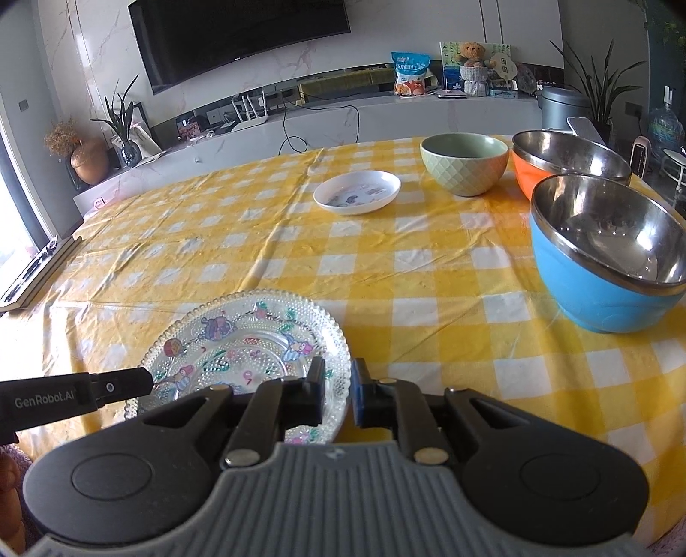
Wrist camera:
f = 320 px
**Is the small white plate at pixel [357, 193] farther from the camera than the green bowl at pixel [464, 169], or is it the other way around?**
The small white plate

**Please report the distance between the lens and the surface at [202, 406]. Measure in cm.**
7.6 cm

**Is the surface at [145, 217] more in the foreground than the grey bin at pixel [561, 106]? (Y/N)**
Y

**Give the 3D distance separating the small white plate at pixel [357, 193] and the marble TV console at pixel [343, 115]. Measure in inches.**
46.4 in

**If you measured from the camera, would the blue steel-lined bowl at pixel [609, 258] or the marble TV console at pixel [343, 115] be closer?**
The blue steel-lined bowl

